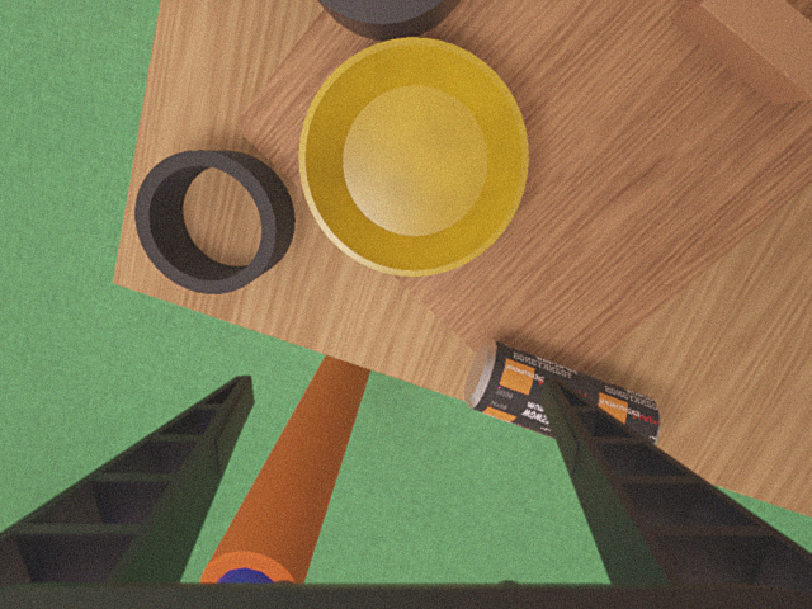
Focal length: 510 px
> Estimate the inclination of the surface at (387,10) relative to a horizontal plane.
About 0 degrees.
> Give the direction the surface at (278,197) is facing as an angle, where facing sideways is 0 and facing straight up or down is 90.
About 0 degrees.
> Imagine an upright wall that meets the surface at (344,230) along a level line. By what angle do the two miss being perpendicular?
About 63 degrees.
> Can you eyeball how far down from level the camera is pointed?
About 73 degrees.
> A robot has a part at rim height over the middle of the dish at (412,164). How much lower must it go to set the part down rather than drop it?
About 3 centimeters.
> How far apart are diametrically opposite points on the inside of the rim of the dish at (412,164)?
About 14 centimeters.
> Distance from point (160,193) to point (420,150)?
About 18 centimeters.
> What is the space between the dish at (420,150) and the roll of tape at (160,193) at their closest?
About 2 centimeters.
